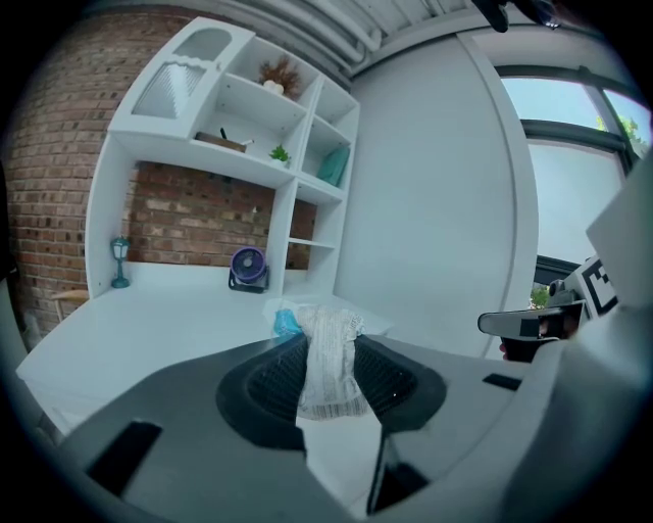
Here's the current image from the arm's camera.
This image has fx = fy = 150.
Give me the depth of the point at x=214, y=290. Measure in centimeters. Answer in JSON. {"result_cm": 53.8}
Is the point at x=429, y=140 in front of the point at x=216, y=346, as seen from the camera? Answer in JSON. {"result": false}
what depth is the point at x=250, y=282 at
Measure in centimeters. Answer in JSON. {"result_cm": 60.6}
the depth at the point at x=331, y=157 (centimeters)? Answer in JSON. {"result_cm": 77.3}
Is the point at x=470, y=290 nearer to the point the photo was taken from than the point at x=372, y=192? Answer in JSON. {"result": true}
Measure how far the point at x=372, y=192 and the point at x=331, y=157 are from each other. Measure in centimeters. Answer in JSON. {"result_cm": 31.1}
